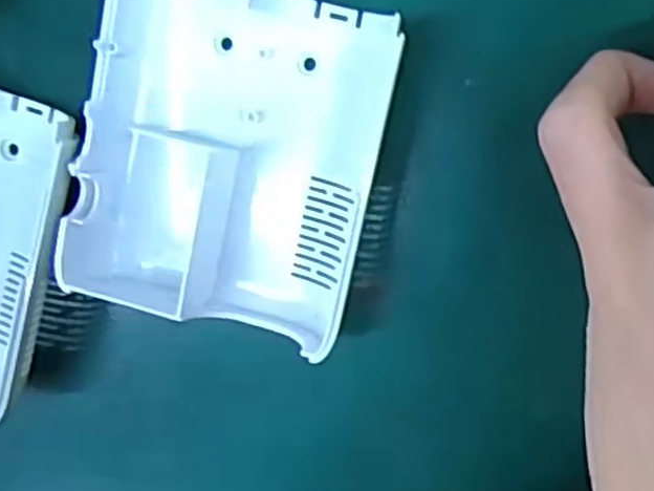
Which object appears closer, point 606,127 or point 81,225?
point 606,127

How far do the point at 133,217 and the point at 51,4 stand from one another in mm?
62

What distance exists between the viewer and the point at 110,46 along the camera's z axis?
0.182m

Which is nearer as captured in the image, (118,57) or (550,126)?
(550,126)

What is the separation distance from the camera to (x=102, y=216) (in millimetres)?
191

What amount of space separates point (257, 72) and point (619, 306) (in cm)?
10.1

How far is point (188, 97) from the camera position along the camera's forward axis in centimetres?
19.2

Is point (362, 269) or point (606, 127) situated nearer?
point (606, 127)

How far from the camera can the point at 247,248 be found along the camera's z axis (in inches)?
8.19

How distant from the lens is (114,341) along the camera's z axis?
0.704 ft

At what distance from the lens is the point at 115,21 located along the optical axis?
0.182 meters

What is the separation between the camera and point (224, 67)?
19.0 centimetres

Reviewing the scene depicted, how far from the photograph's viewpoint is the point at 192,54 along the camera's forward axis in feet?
0.621

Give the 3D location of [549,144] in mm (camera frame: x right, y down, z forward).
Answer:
(45, -20, 152)

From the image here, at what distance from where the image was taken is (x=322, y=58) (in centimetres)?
18.3

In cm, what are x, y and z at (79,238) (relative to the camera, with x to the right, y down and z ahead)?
(-5.8, -0.2, 18.9)

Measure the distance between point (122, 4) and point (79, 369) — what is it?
0.318ft

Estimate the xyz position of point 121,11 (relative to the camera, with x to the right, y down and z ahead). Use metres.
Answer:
(-0.046, -0.053, 0.182)

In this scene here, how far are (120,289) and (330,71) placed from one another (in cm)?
7.6

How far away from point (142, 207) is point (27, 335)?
0.138ft

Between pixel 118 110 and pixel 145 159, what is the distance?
0.50 inches
